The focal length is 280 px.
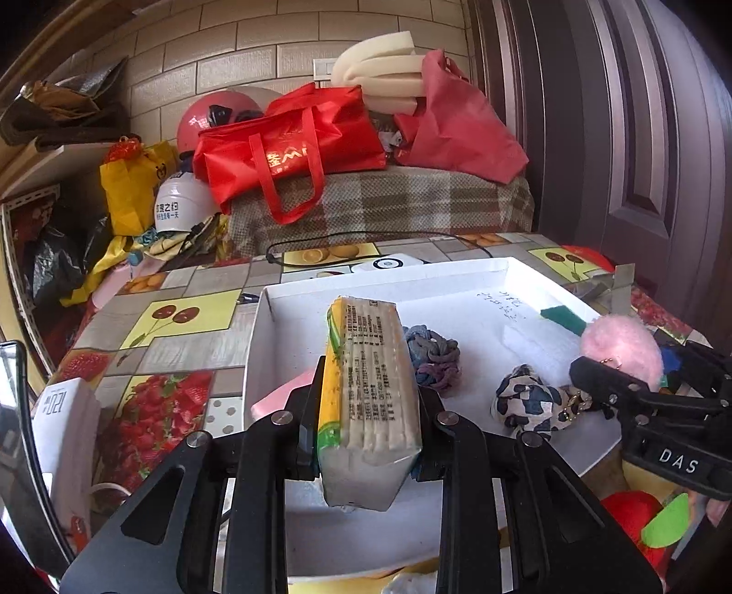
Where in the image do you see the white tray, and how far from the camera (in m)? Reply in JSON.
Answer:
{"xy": [388, 279], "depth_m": 0.292}

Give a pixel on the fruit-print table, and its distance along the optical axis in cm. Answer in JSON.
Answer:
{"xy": [183, 315], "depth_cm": 30.8}

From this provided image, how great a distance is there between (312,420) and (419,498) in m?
0.099

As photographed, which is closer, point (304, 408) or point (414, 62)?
point (304, 408)

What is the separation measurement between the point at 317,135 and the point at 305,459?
53.9cm

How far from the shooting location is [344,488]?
0.077m

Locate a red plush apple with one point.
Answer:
(633,512)

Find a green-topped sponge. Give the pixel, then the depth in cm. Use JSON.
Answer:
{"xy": [564, 318], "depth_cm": 22.0}

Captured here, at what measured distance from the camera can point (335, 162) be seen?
0.516 meters

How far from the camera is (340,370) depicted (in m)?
0.087

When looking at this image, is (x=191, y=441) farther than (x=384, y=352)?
No

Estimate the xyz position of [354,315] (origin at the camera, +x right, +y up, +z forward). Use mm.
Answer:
(-3, -6, 109)

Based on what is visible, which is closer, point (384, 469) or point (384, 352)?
point (384, 469)

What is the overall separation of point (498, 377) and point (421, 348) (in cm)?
7.4

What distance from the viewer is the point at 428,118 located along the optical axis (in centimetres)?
50.3

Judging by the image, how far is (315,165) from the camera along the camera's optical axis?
469mm

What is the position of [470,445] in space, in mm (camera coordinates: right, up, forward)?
(29, -39, 64)

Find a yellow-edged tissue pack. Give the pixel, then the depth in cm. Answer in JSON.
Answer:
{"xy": [370, 402], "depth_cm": 7.7}

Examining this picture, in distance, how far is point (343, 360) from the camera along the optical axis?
9.1cm

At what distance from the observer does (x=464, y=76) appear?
653 millimetres

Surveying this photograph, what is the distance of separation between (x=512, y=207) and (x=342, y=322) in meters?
0.631

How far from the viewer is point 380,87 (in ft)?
1.734

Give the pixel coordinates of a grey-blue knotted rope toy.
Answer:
(432, 361)
